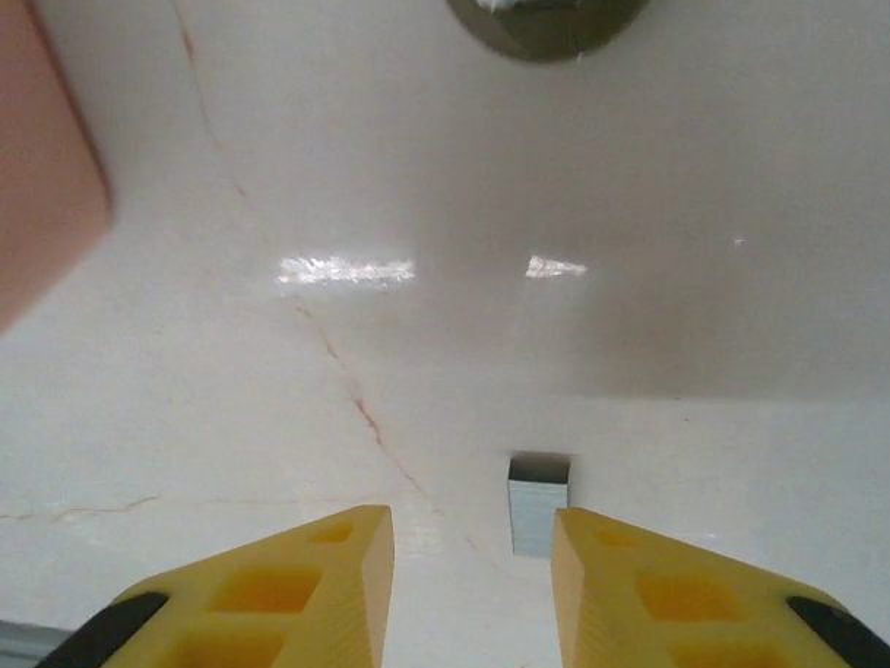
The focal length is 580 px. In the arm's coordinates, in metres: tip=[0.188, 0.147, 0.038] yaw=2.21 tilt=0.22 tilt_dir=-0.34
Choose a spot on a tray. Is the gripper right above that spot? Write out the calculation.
Tray: pixel (44, 196)
Going straight down, the gripper lands at: (496, 422)
Offset right in the image ≈ -0.069 m
Offset up in the image ≈ 0.049 m
Image right, in the arm's axes = (cos(yaw), sin(yaw)) = (cos(2.21), sin(2.21)) = (-0.597, 0.803)
Image up, in the arm's axes = (-sin(yaw), cos(yaw)) = (-0.803, -0.597)
Move = offset right * image right + offset up * image up = -0.069 * (-0.597, 0.803) + 0.049 * (-0.803, -0.597) = (0.002, -0.085) m
Goal = tip + move = (0.188, 0.147) + (0.002, -0.085) = (0.190, 0.062) m
Length of the move = sqrt(0.002^2 + (-0.085)^2) = 0.085 m
Lined up (within 0.02 m)? 0.085 >= 0.02, so no
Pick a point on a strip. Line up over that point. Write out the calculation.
Strip: pixel (538, 500)
Going straight down, the gripper lands at: (496, 422)
Offset right in the image ≈ 0.010 m
Offset up in the image ≈ -0.019 m
Image right, in the arm's axes = (cos(yaw), sin(yaw)) = (cos(2.21), sin(2.21)) = (-0.597, 0.803)
Image up, in the arm's axes = (-sin(yaw), cos(yaw)) = (-0.803, -0.597)
Move = offset right * image right + offset up * image up = 0.010 * (-0.597, 0.803) + (-0.019) * (-0.803, -0.597) = (0.009, 0.019) m
Goal = tip + move = (0.188, 0.147) + (0.009, 0.019) = (0.197, 0.166) m
Length of the move = sqrt(0.009^2 + 0.019^2) = 0.021 m
Lined up already (within 0.02 m)? 0.021 >= 0.02, so no
